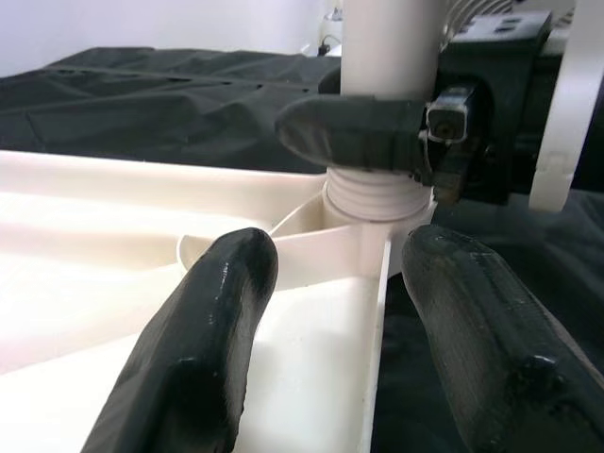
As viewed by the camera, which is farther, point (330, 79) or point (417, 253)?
point (330, 79)

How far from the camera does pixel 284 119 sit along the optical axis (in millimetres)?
150

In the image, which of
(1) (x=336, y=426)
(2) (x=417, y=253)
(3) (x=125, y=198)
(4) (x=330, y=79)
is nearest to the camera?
(2) (x=417, y=253)

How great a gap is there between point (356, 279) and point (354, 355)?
3.8 cm

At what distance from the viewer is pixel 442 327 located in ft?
0.25

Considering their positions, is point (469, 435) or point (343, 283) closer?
point (469, 435)

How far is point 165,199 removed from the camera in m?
0.21

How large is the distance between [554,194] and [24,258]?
9.36 inches

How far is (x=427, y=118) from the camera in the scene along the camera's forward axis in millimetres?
121

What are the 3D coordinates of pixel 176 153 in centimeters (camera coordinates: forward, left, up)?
(28.7, 9.7, 5.5)

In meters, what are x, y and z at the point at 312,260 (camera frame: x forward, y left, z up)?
(0.165, -0.003, -0.015)

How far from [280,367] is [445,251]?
0.08m

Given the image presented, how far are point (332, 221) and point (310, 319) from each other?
4.8 centimetres

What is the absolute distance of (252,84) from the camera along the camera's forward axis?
1.291 feet

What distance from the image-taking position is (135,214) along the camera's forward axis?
0.21 metres

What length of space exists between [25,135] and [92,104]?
7.0 cm

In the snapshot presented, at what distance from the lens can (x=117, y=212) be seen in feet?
0.70

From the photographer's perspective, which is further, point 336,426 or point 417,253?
point 336,426

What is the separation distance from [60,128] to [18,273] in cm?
19.1

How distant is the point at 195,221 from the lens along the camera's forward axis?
8.14 inches

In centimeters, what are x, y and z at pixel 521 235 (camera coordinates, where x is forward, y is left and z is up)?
(19.9, -11.2, -0.5)

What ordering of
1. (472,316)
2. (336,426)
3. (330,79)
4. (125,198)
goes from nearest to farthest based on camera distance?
1. (472,316)
2. (336,426)
3. (330,79)
4. (125,198)

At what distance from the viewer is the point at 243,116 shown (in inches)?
13.09
